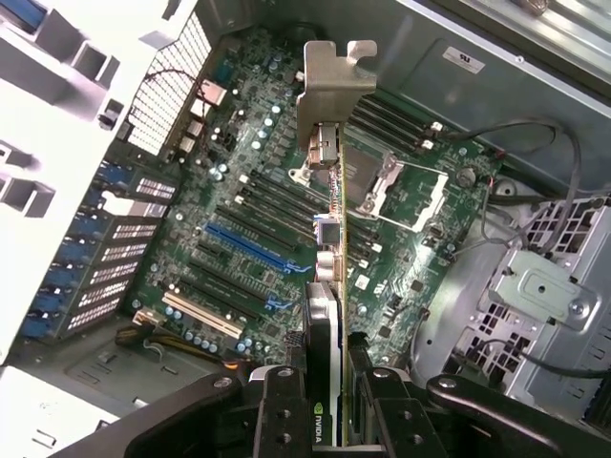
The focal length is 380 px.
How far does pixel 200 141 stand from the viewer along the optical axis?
1.207 feet

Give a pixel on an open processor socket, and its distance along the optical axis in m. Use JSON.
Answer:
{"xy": [393, 186], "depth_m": 0.383}

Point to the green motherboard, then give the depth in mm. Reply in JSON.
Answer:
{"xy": [230, 230], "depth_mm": 383}

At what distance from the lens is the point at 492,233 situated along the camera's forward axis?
0.405 meters

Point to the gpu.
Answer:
(329, 239)

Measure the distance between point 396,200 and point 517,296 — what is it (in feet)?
0.467

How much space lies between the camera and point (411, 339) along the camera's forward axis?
391 mm

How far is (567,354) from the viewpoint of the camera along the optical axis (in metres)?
0.318

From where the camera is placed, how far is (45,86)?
0.368 metres

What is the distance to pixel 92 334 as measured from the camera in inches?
12.66

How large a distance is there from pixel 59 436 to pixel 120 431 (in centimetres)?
21.9

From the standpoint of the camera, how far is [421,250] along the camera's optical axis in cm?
39.0

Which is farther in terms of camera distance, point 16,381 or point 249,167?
point 249,167

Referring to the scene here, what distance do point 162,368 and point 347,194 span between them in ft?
0.786

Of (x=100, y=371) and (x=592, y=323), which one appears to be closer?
(x=100, y=371)

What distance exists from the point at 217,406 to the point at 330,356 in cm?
5.2

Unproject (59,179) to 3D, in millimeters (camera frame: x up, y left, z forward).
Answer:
(57, 259, 394)

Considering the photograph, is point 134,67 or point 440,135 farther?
point 440,135

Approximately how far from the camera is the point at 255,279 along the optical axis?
1.266 ft

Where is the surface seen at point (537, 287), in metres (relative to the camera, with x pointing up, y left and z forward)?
(-0.045, -0.196, 0.314)
